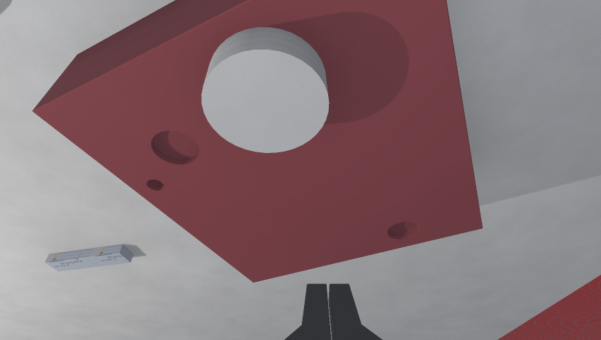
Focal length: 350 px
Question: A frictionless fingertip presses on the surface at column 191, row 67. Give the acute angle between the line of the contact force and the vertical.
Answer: about 0 deg

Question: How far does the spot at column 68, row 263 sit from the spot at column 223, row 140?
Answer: about 0.27 m

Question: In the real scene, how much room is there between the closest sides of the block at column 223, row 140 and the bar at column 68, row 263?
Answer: about 0.12 m

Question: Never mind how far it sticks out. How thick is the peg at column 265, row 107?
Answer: about 0.05 m

